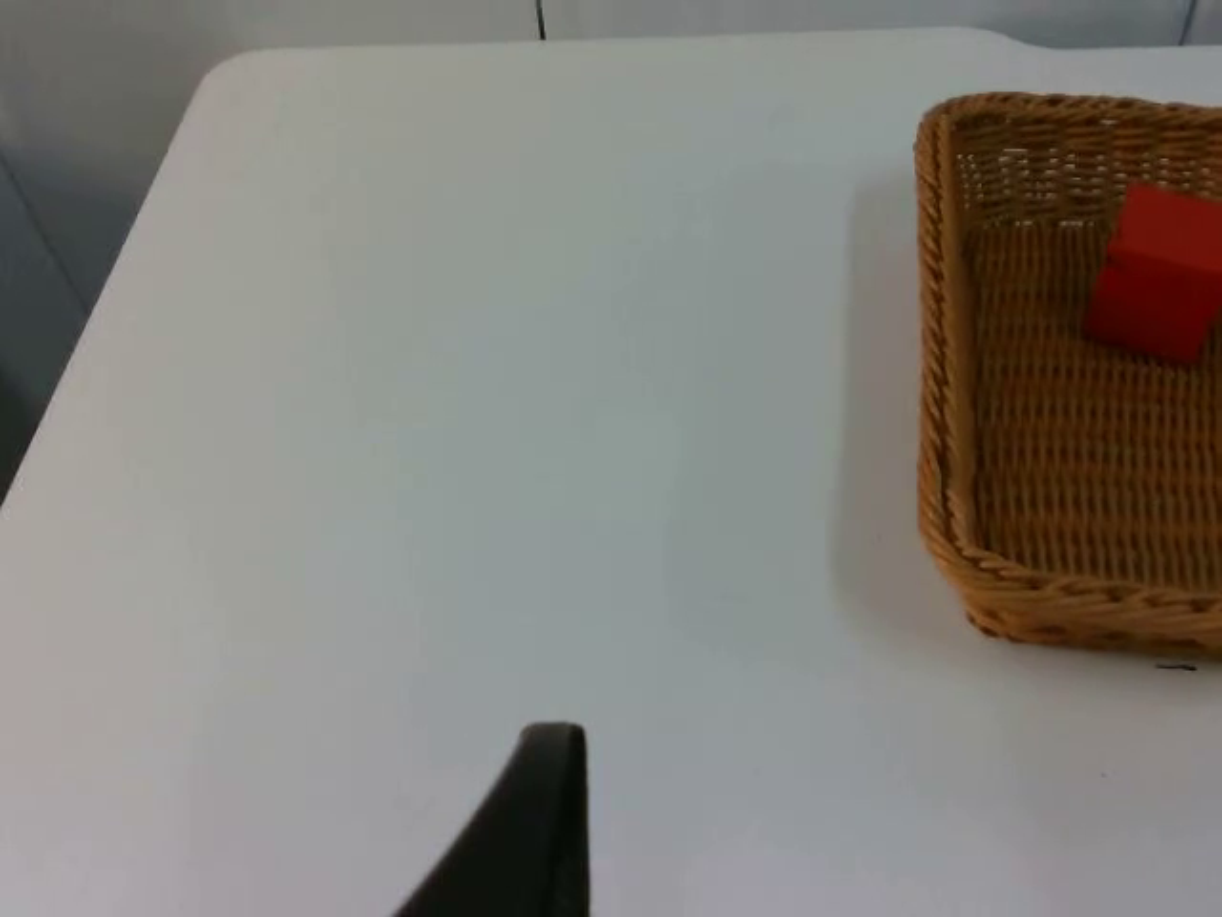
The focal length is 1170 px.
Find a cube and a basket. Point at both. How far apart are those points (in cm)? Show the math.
Cube: at (1156, 277), depth ≈ 48.4 cm
Basket: at (936, 383), depth ≈ 44.9 cm
Offset across the image ≈ 10.9 cm
Depth offset = 48.4 - 44.9 = 3.5 cm
Straight-line distance = sqrt(offset across the image^2 + depth offset^2) = sqrt(10.9^2 + 3.5^2) = 11.4 cm
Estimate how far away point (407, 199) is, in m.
0.646
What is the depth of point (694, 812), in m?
0.411
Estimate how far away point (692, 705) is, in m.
0.437
